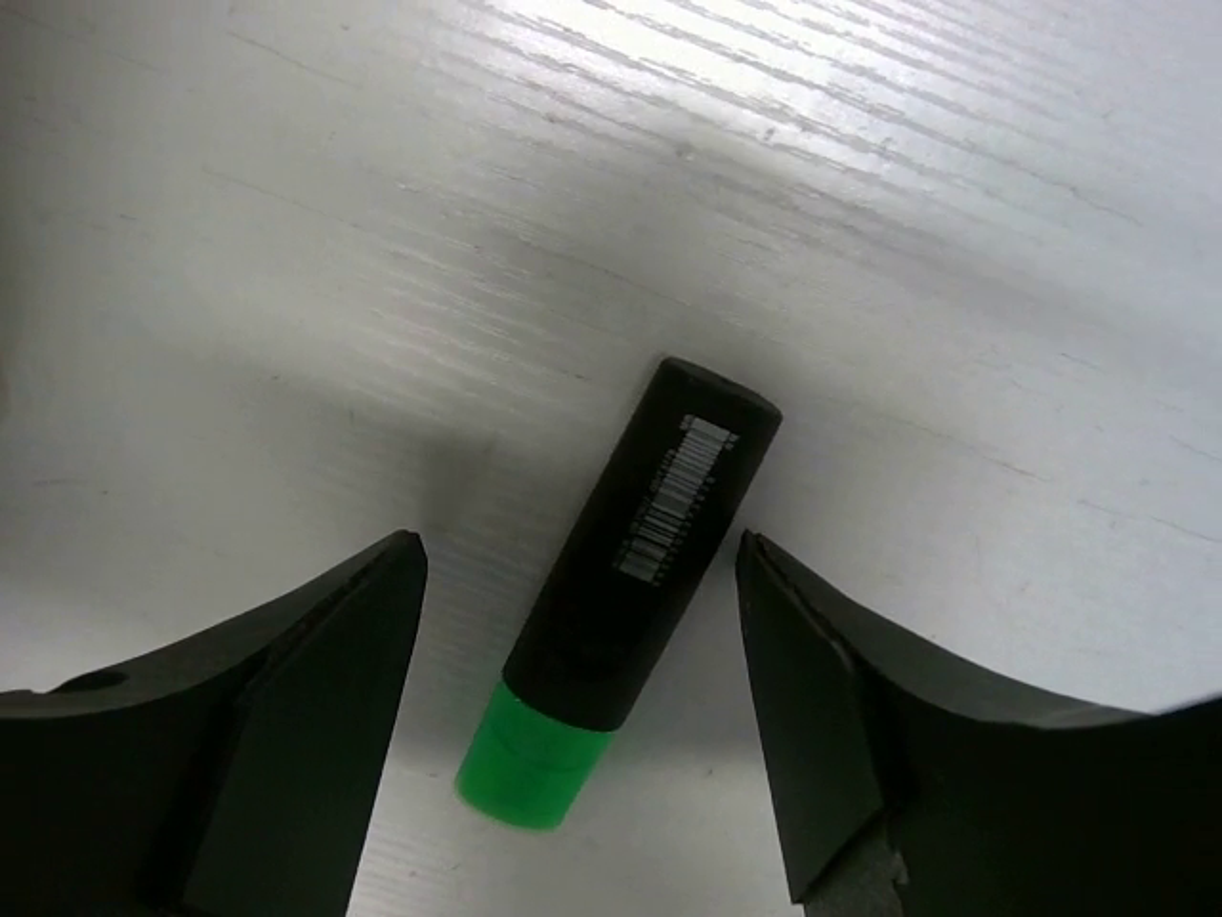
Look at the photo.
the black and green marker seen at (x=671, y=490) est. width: 0.026 metres
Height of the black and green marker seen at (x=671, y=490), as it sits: 0.015 metres
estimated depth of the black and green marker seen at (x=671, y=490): 0.134 metres
